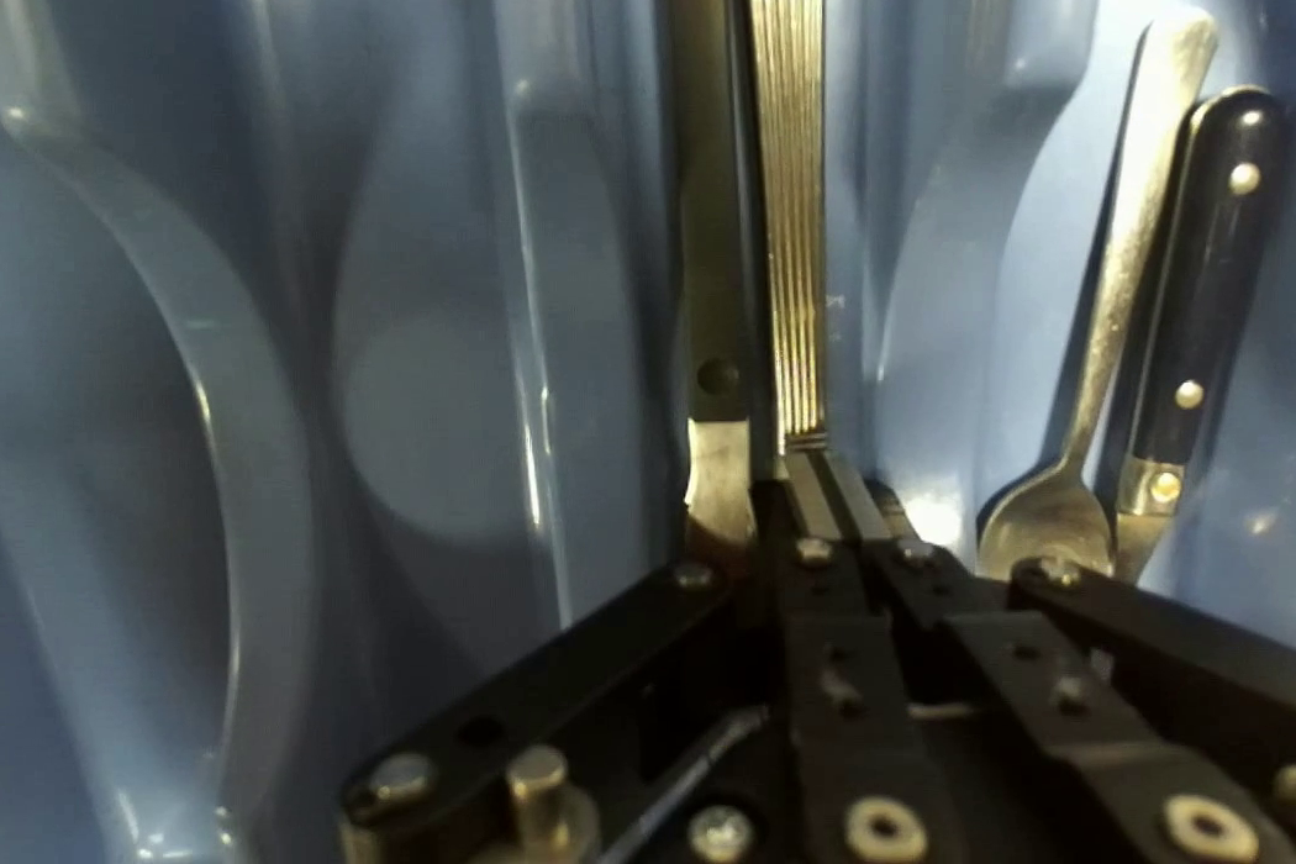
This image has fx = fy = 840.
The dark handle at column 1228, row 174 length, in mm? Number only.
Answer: 70
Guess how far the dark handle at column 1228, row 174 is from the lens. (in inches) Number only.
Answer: 6.0
